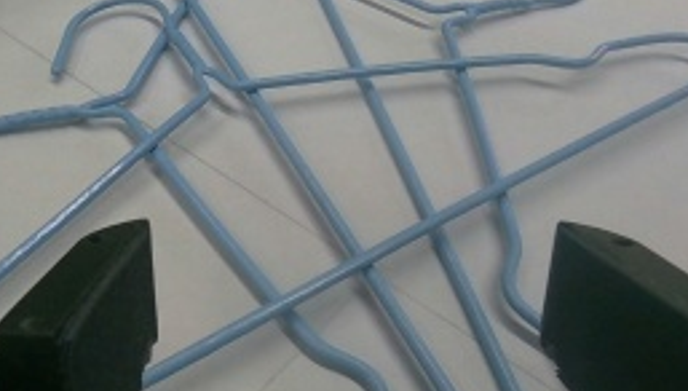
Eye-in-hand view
What distance is pixel (507, 277) from the camera at (metres)?
=> 0.187 meters
Which one is more distant from the lens: pixel (440, 322) or pixel (413, 137)?
=> Pixel (413, 137)
closer to camera: pixel (416, 290) or pixel (443, 4)?
=> Pixel (416, 290)
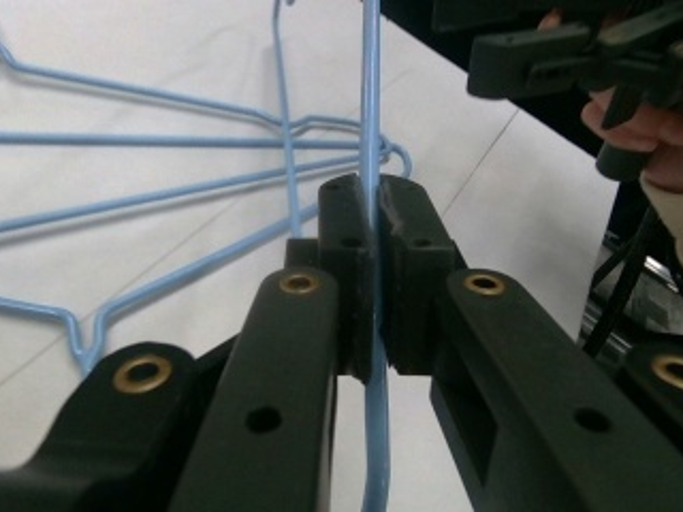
What distance is pixel (148, 167) from the camera at (metres)?
=> 0.236 meters
Which one is more distant from the lens: pixel (112, 118) or pixel (489, 391)?
=> Pixel (112, 118)
closer to camera: pixel (652, 82) or pixel (436, 327)?
=> Pixel (436, 327)
